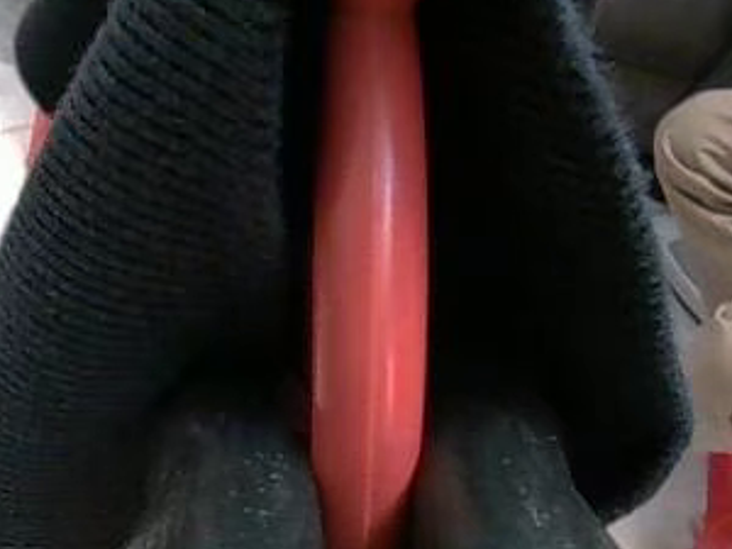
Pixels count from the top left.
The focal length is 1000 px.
The depth of the point at x=594, y=71 is 3 inches.
Of the point at x=567, y=76 and the point at x=713, y=237, the one in front from the camera's view is the point at x=567, y=76.
The segment joining the point at x=250, y=111 and the point at x=594, y=71 has a length of 1 inch.
The point at x=250, y=111 appears at a camera distance of 3 inches.
From the look of it, the point at x=538, y=23 is 3 inches from the camera.
Along the camera's viewing axis, the point at x=101, y=279 is 3 inches out.
